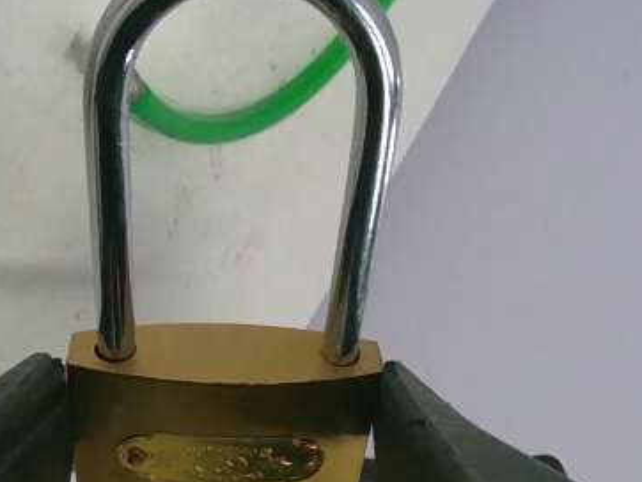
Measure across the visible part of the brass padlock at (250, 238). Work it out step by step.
Physical size ~ 4.5 cm
Endpoints: (93, 229), (373, 246)
Apparent size = sqrt((373 - 93)**2 + (246 - 229)**2) = 281 px
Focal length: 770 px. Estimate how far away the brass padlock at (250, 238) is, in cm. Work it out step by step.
Distance = focal length * physical size / apparent size = 770 * 4.5 / 281 = 12.3 cm
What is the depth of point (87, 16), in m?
0.241
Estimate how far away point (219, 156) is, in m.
0.376
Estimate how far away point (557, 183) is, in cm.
70.8
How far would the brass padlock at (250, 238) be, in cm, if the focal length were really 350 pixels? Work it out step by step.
Distance = focal length * physical size / apparent size = 350 * 4.5 / 281 = 5.6 cm
